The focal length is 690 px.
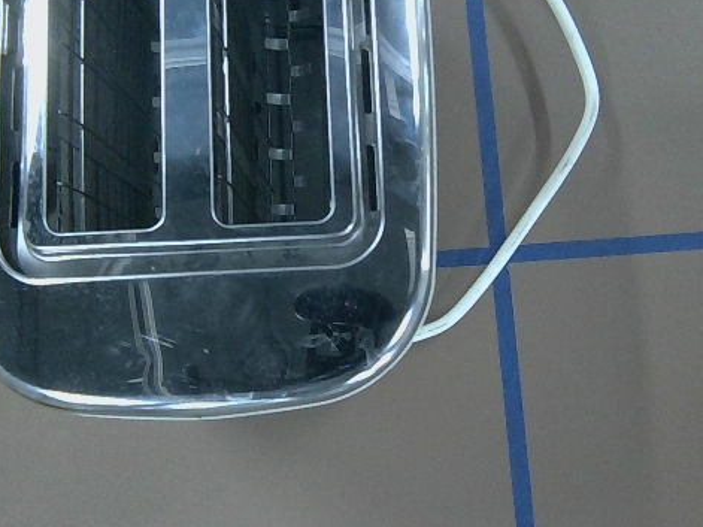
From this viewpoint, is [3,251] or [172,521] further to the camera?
[172,521]

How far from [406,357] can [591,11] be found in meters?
0.229

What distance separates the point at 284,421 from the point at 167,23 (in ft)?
0.755

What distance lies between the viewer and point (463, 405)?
0.379 m

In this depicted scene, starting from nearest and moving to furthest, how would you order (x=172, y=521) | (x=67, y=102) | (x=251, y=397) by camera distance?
(x=251, y=397)
(x=67, y=102)
(x=172, y=521)

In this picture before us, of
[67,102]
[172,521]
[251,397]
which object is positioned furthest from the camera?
[172,521]

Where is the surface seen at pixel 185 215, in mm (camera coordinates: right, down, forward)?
(-50, -15, 210)

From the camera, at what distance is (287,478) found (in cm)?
37.6

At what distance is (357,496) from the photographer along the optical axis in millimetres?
374

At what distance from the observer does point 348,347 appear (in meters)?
0.206

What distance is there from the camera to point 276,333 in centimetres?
20.5

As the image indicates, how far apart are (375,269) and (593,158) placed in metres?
0.235

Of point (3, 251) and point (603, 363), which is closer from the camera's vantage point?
point (3, 251)

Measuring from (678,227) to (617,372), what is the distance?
8.9 centimetres

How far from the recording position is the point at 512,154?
1.303 feet

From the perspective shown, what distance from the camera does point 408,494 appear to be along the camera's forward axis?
37.4 cm

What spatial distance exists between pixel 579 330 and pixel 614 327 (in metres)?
0.019

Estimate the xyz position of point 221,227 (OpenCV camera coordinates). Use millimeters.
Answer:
(-39, -11, 210)

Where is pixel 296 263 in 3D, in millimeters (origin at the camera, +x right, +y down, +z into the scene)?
(-17, 0, 209)

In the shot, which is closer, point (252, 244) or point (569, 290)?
point (252, 244)

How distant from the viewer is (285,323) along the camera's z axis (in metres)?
0.206

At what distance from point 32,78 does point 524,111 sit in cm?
26.9

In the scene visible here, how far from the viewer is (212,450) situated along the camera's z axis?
1.243 ft
